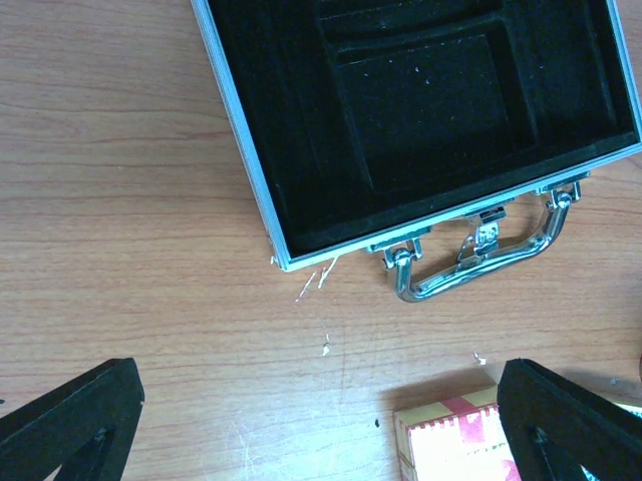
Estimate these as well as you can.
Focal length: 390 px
What's the distance from my viewpoint to the spot at pixel <624, 107> (metres)? Answer in a sentence. Answer: The estimated depth of the spot at pixel <624, 107> from the camera is 0.201 metres.
how far between the spot at pixel <628, 109> and the spot at pixel <377, 144>
Measure in metres. Answer in a sentence. Answer: The Euclidean distance from the spot at pixel <628, 109> to the spot at pixel <377, 144> measures 0.132 metres.
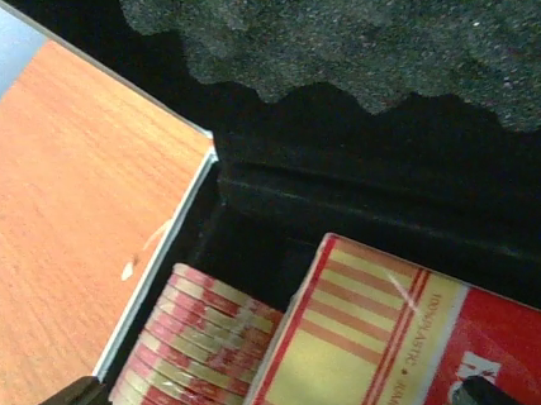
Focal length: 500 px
What's the distance from my viewpoint to the spot at pixel <61, 377> (metres)? Answer in a sentence. Answer: The estimated depth of the spot at pixel <61, 377> from the camera is 0.202 metres.
how far between the spot at pixel <113, 147> and the spot at pixel <197, 155>
Measure in metres. Answer in a sentence. Answer: The Euclidean distance from the spot at pixel <113, 147> to the spot at pixel <197, 155> measures 0.061 metres.
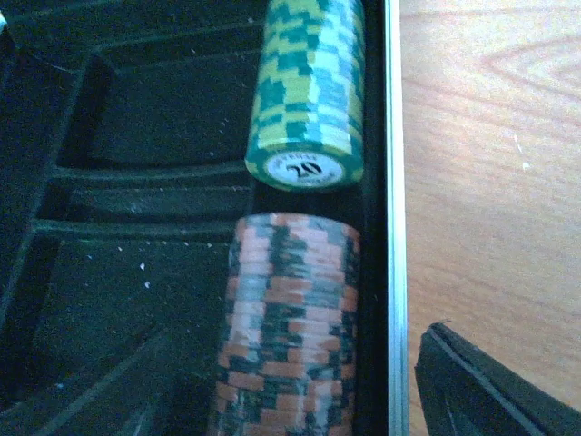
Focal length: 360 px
What's the distance from my viewpoint to the spot at pixel <217, 226> (metres)? Answer in a sentence. Answer: The estimated depth of the spot at pixel <217, 226> from the camera is 0.139 metres.
how far between the spot at pixel <192, 404> and the spot at pixel <356, 176>
Measure in metres. Answer in a sentence. Answer: The Euclidean distance from the spot at pixel <192, 404> to the spot at pixel <356, 176> measures 0.096 metres.
